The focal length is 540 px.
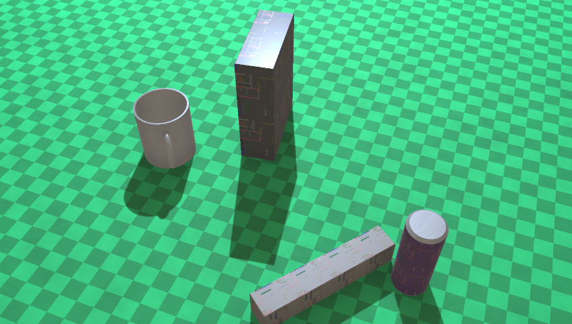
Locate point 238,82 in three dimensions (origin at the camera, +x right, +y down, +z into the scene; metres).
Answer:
(-0.072, -0.121, 0.820)

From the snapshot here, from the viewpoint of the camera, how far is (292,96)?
101.7 cm

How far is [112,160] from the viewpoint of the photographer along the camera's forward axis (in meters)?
0.930

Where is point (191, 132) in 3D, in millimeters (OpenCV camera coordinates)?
(-159, -49, 906)

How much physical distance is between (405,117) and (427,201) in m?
0.200

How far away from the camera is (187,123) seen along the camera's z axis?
884 millimetres

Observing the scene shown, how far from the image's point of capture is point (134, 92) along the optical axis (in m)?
1.055

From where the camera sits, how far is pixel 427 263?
2.275 ft

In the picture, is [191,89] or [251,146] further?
[191,89]

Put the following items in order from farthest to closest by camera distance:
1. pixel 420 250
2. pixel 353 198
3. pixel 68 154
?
pixel 68 154 → pixel 353 198 → pixel 420 250

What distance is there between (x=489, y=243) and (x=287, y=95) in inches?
16.23

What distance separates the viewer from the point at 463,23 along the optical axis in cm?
122.7

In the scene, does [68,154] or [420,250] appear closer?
[420,250]

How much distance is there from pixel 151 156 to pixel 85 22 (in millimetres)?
492

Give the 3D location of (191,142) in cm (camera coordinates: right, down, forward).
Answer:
(-16.0, -3.2, 91.6)

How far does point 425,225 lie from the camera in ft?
2.213

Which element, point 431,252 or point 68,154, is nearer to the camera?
point 431,252

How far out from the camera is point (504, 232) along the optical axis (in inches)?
32.77

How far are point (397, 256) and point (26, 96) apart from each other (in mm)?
767

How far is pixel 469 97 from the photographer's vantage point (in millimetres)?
1050

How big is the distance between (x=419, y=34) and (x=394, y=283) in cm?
64.7

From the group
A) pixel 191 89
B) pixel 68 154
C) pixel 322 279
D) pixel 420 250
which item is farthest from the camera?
pixel 191 89

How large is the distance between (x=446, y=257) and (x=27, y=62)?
902mm
